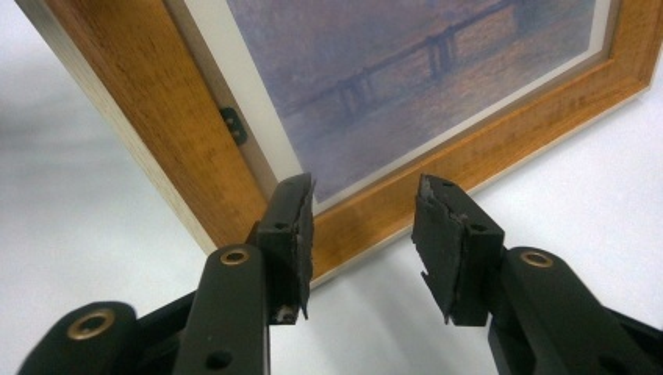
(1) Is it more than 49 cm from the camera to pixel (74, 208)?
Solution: No
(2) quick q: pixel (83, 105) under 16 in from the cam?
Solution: Yes
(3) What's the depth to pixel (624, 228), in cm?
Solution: The camera is 16.6 cm from pixel (624, 228).
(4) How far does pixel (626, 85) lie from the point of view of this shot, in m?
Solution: Approximately 0.192 m.
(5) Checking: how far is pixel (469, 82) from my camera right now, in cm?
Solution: Estimated at 14.8 cm.
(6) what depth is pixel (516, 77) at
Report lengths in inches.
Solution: The depth is 6.5 in.
